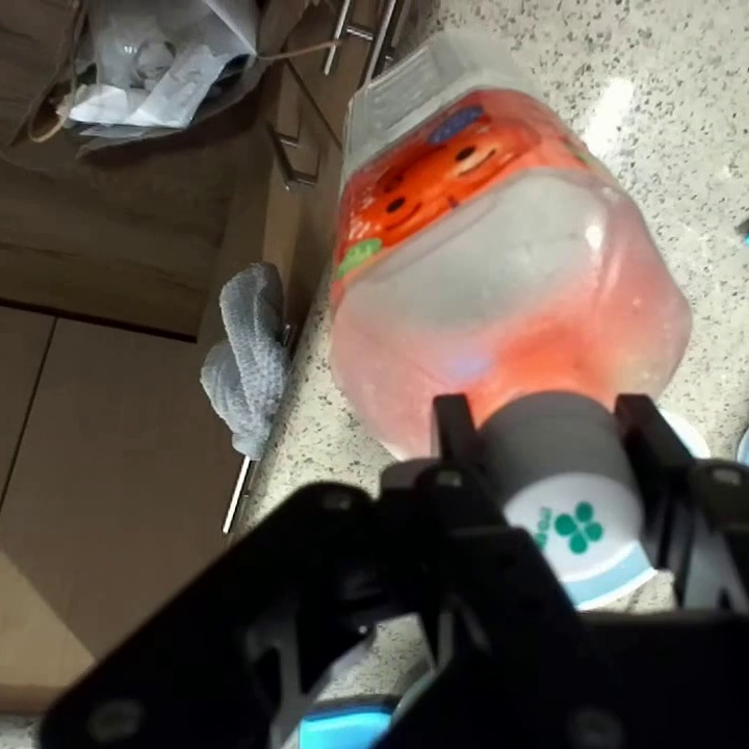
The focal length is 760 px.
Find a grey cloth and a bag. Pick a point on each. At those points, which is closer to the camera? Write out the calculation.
Grey cloth: at (247, 358), depth: about 58.0 cm
Bag: at (166, 62), depth: about 75.7 cm
Comparison: 58.0 < 75.7
Closer to the camera: grey cloth
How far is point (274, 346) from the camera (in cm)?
55.8
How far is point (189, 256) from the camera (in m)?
1.309
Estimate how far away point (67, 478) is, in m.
0.907
